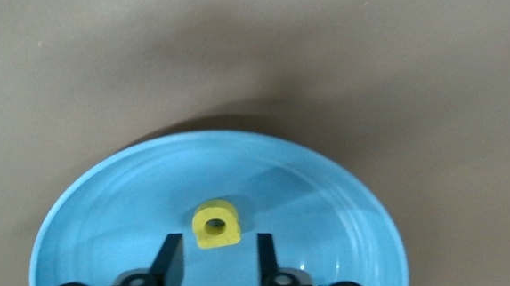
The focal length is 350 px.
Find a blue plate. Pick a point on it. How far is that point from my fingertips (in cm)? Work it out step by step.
Where the fingertips would meet: at (218, 253), depth ≈ 16.4 cm
Blue plate: at (104, 230), depth ≈ 18.3 cm
Ahead = object depth - fingertip depth = 18.3 - 16.4 = 1.9 cm
Right of the fingertips ≈ -6.2 cm
Down from the fingertips ≈ -0.5 cm
Distance = √(ahead² + right² + down²) = √(1.9² + (-6.2)² + (-0.5)²) = 6.5 cm
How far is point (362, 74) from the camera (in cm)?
17.1
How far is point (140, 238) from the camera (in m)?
0.189
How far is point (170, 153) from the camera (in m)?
0.167
